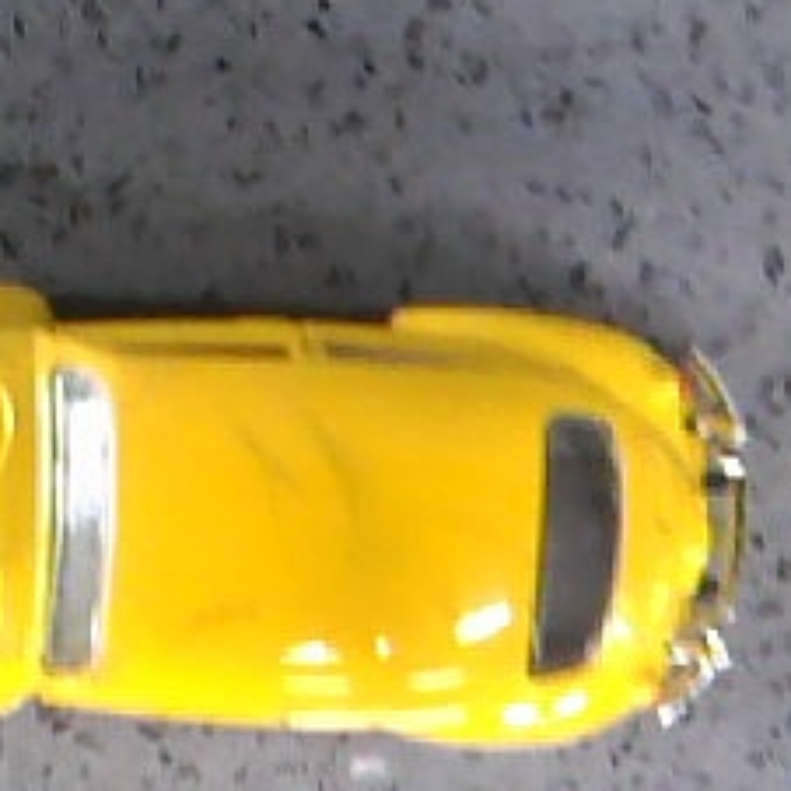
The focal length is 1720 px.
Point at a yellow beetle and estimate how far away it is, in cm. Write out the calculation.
Location: (428, 523)
Edge pixels: (219, 721), (233, 315)
Size in the image = sqrt((233 - 219)^2 + (721 - 315)^2) = 406 px
Real size ≈ 4.2 cm
Depth = focal length * real size / size in the image = 1720 * 4.2 / 406 = 17.8 cm
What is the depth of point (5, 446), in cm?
17.4
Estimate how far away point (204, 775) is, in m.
0.21
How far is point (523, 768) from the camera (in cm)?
20.6
